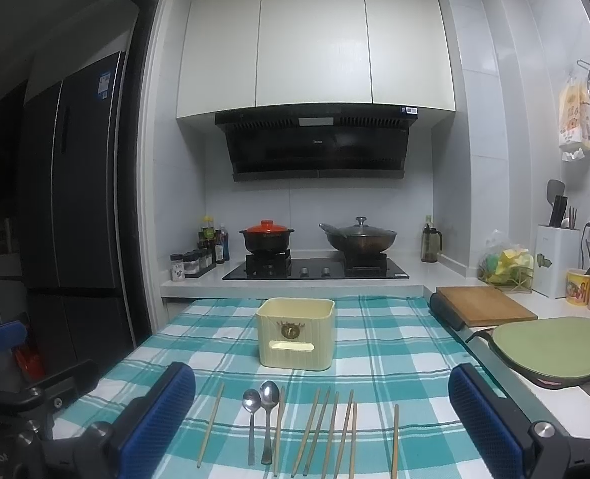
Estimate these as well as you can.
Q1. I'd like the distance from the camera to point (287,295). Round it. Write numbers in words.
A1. One hundred nine centimetres

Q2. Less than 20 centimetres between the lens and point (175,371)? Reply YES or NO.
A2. YES

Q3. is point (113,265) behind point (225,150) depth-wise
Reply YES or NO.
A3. NO

